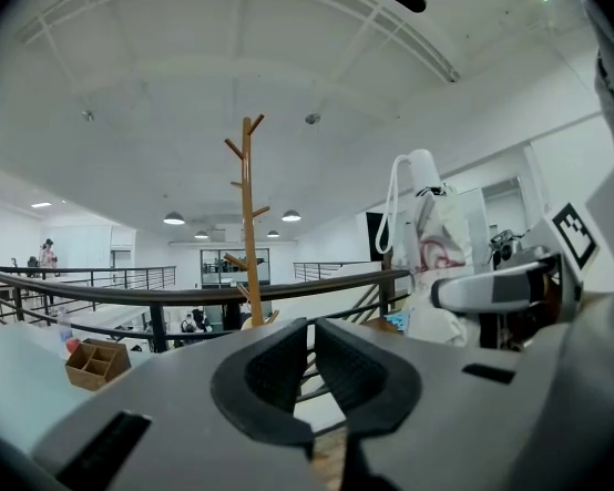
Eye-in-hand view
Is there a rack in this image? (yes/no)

Yes

